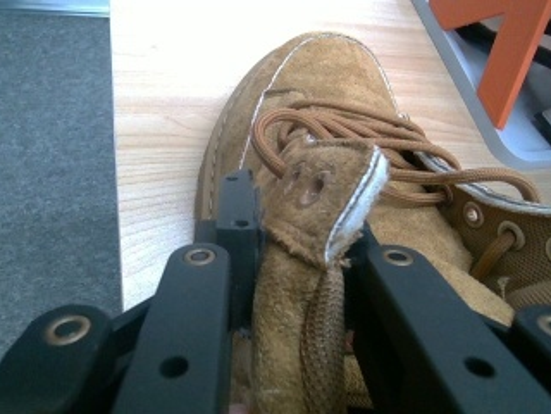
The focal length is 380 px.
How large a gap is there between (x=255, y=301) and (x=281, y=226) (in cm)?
1.8

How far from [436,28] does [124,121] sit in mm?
291

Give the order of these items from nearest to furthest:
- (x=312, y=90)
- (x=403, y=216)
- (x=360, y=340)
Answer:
(x=360, y=340)
(x=403, y=216)
(x=312, y=90)

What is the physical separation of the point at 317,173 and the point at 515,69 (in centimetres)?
27.2

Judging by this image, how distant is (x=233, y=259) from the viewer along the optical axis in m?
0.085

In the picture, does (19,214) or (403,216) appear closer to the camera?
(403,216)

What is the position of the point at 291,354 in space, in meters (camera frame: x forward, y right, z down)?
(0.075, 0.003, 0.030)

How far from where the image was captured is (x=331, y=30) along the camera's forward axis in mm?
319

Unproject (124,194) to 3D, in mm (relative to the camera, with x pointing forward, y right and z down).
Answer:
(209, -86, -7)

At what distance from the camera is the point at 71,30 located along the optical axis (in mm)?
993

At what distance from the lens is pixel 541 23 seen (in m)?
0.269

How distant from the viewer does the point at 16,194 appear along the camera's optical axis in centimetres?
78.1

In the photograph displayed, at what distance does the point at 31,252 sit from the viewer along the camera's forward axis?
745mm

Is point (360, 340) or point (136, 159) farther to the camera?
point (136, 159)

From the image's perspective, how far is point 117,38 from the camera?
0.254m

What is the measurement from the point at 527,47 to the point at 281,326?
0.991ft

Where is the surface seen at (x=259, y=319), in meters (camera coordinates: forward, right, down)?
(0.080, -0.004, 0.024)

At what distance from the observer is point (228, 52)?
276 millimetres

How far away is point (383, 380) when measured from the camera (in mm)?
70

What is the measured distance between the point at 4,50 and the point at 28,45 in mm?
58

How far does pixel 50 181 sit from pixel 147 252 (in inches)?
29.86

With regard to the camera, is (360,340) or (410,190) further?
(410,190)

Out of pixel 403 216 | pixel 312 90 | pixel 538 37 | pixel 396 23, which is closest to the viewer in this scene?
pixel 403 216
